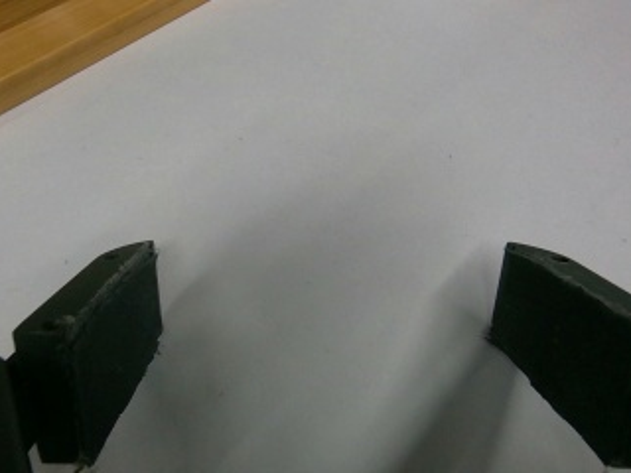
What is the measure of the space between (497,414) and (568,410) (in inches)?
1.07

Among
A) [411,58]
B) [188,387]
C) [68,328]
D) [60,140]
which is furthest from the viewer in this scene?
[411,58]

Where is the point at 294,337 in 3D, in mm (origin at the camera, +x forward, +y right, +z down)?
(105, -5, 25)

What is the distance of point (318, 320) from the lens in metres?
0.108

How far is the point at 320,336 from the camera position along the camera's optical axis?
106mm

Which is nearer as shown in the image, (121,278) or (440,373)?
(121,278)

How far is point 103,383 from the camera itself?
0.066 m

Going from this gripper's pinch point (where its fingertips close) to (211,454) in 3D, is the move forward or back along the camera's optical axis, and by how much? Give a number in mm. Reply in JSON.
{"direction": "back", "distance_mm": 21}

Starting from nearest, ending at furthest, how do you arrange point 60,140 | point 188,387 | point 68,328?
point 68,328
point 188,387
point 60,140

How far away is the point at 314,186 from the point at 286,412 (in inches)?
2.44

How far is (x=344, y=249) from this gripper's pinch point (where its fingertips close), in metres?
0.007

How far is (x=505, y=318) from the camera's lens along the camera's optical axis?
90mm

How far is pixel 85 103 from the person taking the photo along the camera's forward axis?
5.25 inches

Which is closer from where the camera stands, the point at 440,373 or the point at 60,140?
the point at 440,373

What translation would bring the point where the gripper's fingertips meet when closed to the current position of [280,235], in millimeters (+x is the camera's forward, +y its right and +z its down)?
(4, -12, -8)

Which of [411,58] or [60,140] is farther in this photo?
[411,58]

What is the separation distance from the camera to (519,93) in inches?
5.79

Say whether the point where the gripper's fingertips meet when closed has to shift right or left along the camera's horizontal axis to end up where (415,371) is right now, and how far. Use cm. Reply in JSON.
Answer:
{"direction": "right", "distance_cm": 2.1}

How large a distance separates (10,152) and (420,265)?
4.90 inches

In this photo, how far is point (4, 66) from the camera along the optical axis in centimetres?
12.4

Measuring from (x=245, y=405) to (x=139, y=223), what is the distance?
56 mm

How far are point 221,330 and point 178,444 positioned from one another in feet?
0.088

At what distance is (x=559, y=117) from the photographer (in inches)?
5.63

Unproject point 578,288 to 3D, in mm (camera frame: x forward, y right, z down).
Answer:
(73, 43, 9)

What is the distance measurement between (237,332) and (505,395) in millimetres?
65

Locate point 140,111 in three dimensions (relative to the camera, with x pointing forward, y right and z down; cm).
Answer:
(13.3, -5.6, -4.0)

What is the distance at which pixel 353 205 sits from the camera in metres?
0.123
